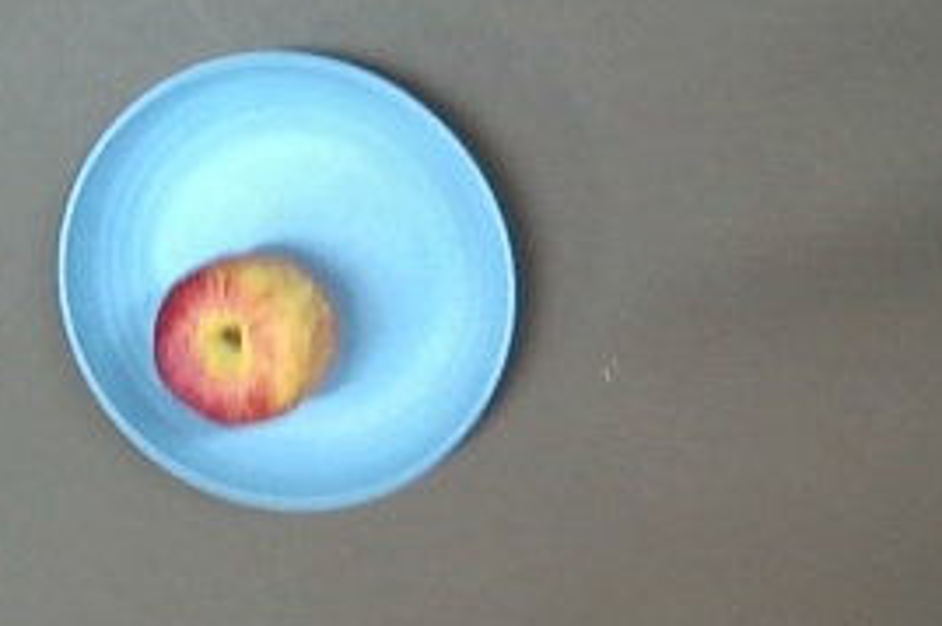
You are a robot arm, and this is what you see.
Operator: For a close-range photo scan at the same distance, which of the blue plate at (x=292, y=152) or the apple would take more shots to cover completely?
Robot: the blue plate
Operator: From the viewpoint of someone looking out from the camera, is the apple on their right or left?
Robot: left
